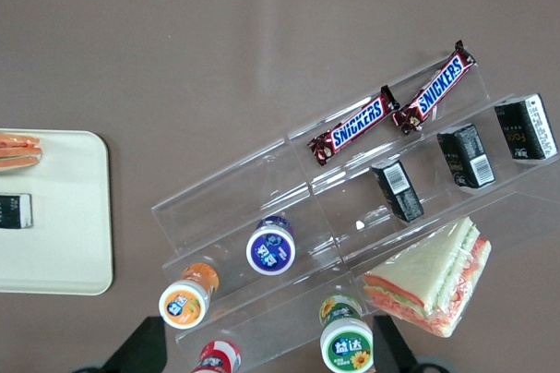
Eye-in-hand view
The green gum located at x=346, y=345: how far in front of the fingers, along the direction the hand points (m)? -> About 0.182 meters.
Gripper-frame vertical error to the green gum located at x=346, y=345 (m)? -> 0.118 meters down.
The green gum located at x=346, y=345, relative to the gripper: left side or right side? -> Right.
